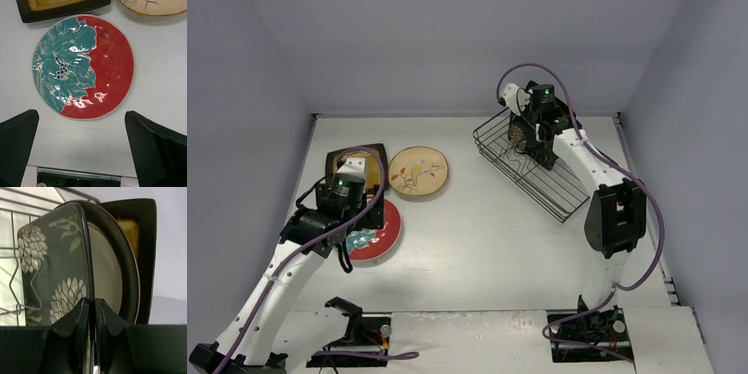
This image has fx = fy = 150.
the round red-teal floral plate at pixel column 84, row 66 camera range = 12.8 in.
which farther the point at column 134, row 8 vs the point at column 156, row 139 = The point at column 134, row 8.
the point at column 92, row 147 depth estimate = 13.8 in.
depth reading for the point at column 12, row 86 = 14.0 in.
